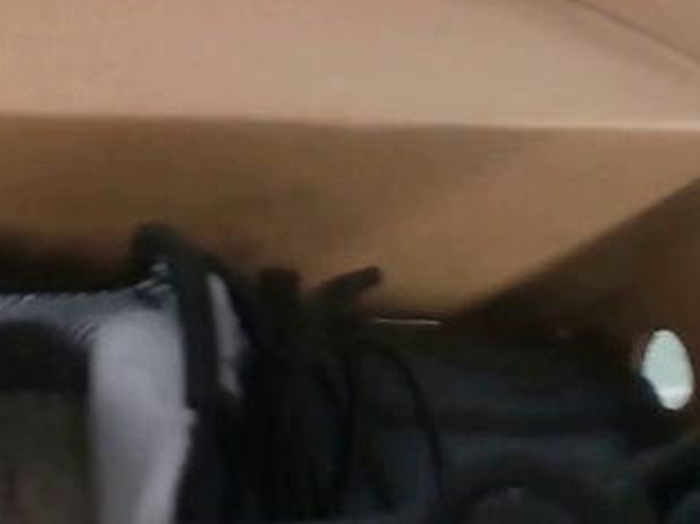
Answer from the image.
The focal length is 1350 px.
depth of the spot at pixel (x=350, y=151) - 0.33 m
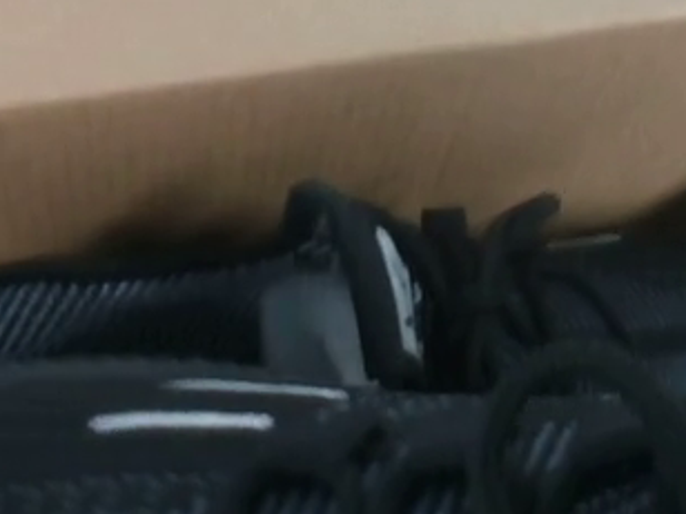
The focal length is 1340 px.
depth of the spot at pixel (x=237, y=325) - 0.31 m
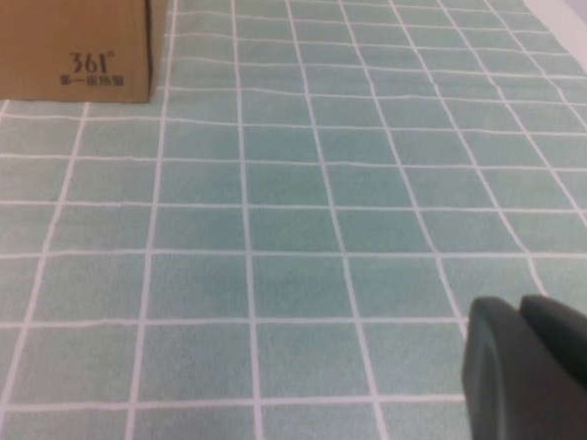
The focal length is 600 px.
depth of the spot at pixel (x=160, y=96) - 0.40 m
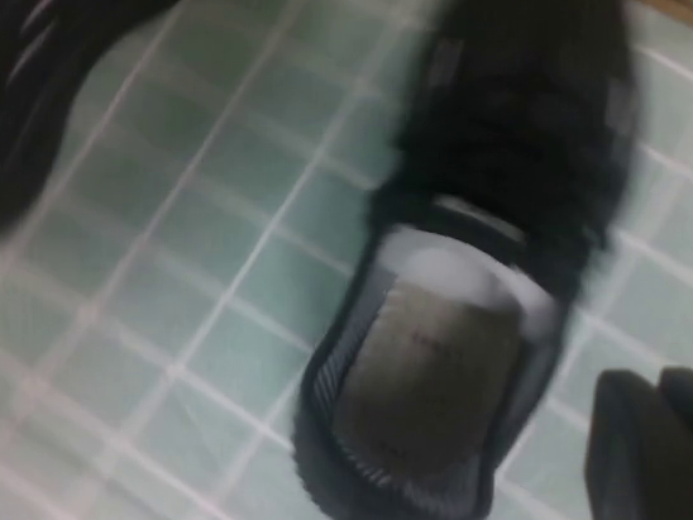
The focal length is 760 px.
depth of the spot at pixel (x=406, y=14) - 0.37 m
